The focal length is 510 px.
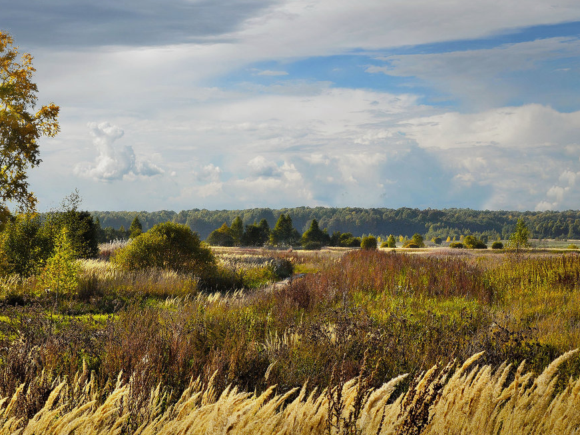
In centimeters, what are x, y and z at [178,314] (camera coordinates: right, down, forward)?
(-186, 162, 848)

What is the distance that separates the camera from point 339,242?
74999 mm

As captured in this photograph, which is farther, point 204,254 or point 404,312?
point 204,254

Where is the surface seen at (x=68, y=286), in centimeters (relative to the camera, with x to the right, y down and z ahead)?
(-501, 156, 1138)

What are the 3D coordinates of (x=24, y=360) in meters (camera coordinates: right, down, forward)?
(-2.60, 1.40, 4.90)

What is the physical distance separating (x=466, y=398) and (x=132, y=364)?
3.38 metres

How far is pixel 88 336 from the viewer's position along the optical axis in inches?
262

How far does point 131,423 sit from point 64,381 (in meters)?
0.58

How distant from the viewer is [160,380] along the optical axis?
13.4ft

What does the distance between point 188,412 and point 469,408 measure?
1.85m

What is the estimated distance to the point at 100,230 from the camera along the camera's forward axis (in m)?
58.7

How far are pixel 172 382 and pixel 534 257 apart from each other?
18327 mm

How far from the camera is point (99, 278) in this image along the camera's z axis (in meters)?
15.7

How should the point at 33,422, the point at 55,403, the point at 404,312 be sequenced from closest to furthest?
the point at 33,422
the point at 55,403
the point at 404,312

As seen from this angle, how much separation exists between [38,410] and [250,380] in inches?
95.8

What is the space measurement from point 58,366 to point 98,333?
2416 mm

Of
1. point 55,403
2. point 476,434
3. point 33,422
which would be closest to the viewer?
point 33,422

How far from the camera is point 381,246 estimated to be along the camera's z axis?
211 ft

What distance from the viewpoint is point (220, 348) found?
6.59 m

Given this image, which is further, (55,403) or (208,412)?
(55,403)

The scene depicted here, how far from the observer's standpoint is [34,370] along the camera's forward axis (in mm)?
4917

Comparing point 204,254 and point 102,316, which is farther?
point 204,254

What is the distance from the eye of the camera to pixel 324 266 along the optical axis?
961 inches
